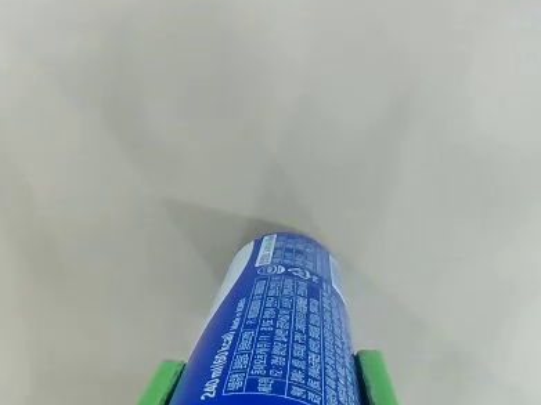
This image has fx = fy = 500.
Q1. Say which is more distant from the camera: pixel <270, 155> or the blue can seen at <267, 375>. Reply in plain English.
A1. It's pixel <270, 155>.

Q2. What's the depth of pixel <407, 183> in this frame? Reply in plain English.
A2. 8.3 inches, roughly.

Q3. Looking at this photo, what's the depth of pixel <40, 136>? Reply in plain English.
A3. That's 8.3 inches.

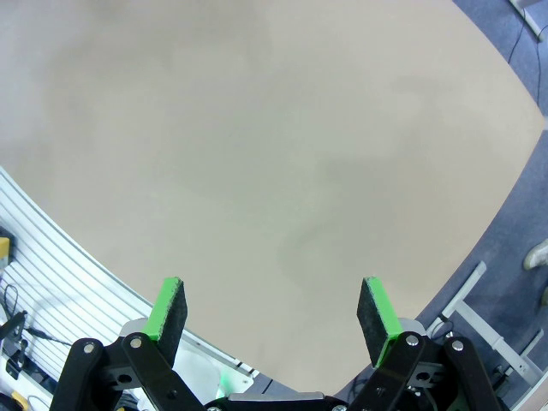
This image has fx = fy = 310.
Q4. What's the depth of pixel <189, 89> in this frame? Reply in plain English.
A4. 13.5 inches, roughly.

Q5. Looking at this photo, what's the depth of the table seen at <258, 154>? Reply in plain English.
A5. That's 14.2 inches.

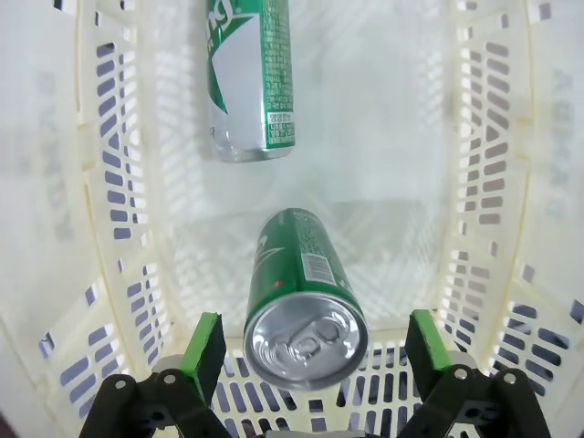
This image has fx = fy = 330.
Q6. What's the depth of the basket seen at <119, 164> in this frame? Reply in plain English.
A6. 7.1 inches, roughly.

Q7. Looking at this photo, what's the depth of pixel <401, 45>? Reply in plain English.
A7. That's 8.2 inches.

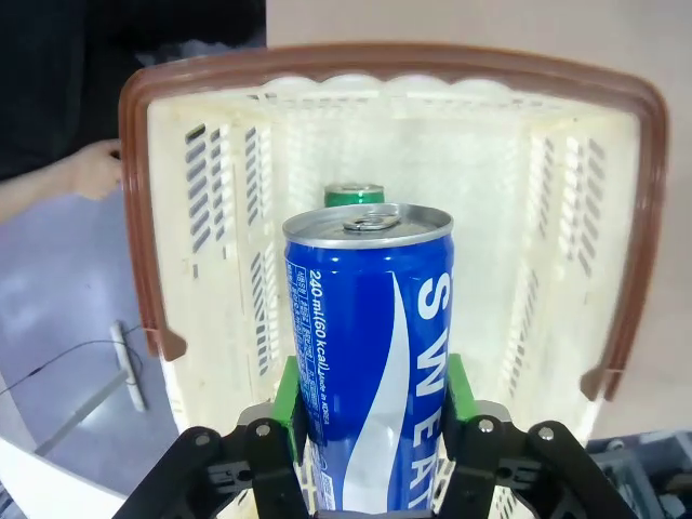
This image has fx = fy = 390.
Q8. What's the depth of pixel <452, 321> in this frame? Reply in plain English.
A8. 14.8 inches, roughly.

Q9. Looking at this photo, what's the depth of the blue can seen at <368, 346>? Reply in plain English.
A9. That's 3.9 inches.

